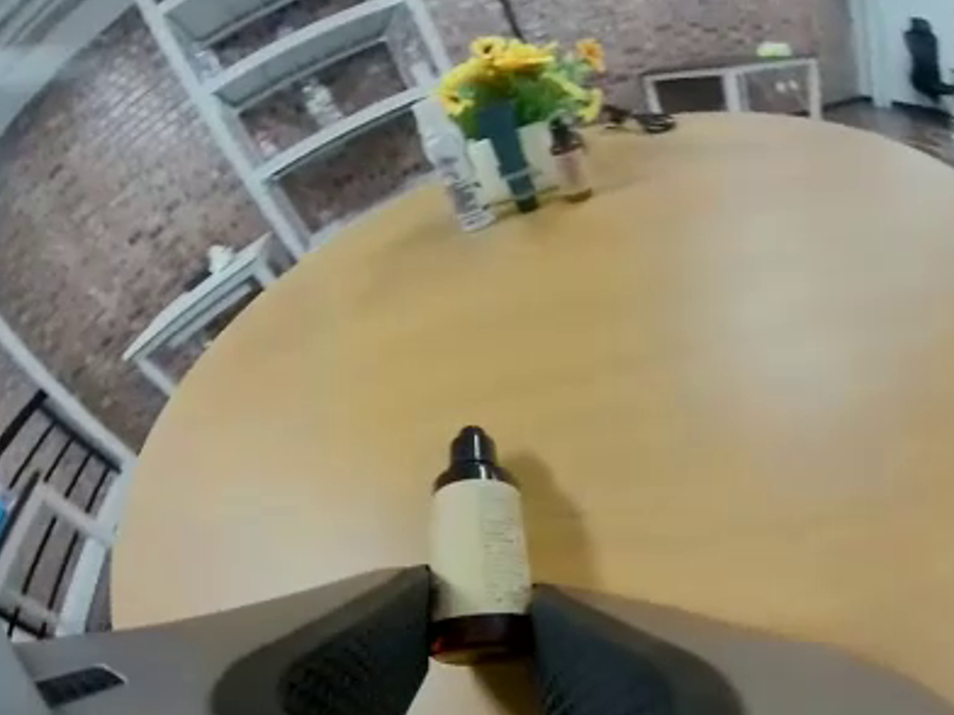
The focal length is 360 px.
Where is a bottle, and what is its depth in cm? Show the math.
Pixel: (480, 545)
Endpoints: (476, 426), (483, 659)
Size in pixels = √((483 - 476)² + (659 - 426)²) = 233 px
Actual size ≈ 7.5 cm
Distance from the camera = focal length · actual size / size in pixels = 360 · 7.5 / 233 = 11.6 cm
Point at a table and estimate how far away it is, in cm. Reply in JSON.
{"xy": [787, 370], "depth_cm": 13.4}
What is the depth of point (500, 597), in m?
0.098
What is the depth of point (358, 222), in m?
0.729
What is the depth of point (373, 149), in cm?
186.6
